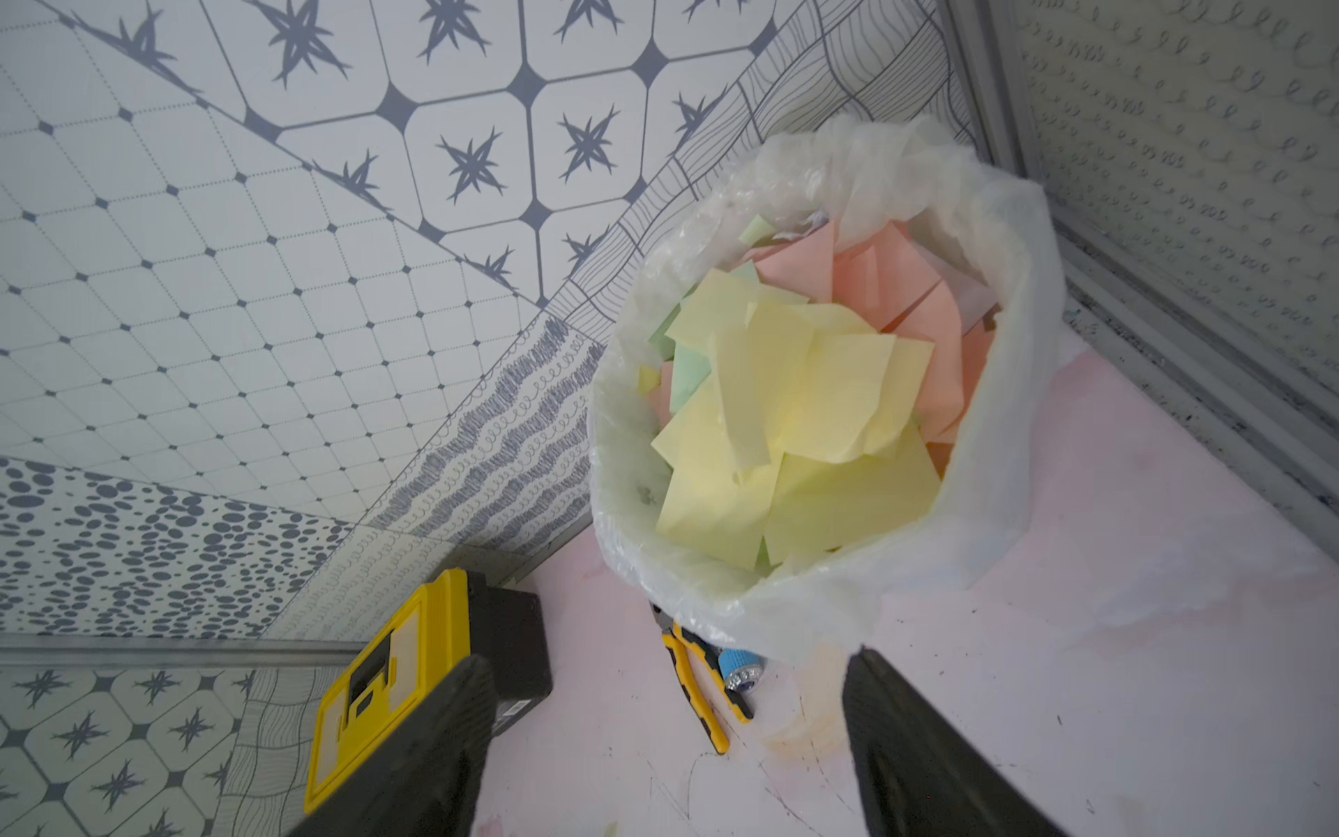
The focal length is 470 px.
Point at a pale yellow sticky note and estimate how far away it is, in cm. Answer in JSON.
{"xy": [834, 399], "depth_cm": 19.1}
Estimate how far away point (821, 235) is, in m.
0.242
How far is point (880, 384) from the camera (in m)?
0.181
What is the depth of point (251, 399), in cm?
45.2
